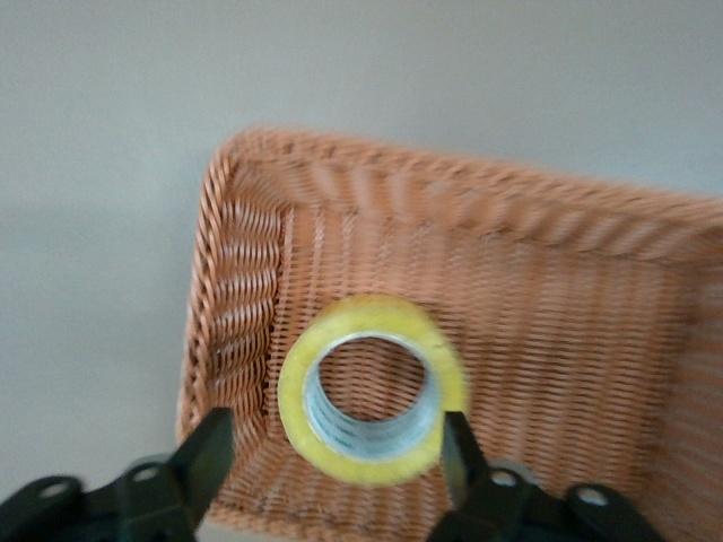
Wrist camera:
Input: Test item: indicate whether the tape at <373, 390> is located left or right of the gripper.
1: left
2: right
Output: 2
Input: Would the hand remain short of the tape at <373, 390> following a 66mm forward move along its axis?
1: No
2: Yes
Output: 2
